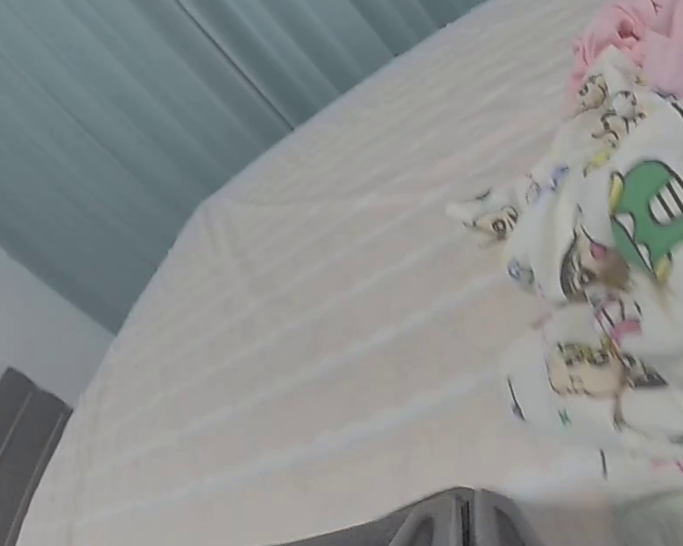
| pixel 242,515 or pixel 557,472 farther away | Pixel 242,515. |
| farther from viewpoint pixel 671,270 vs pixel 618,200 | Pixel 618,200. |
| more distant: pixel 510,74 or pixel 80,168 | Pixel 80,168. |
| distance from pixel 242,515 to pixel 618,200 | 33.5 centimetres. |
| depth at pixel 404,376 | 30.7 centimetres. |
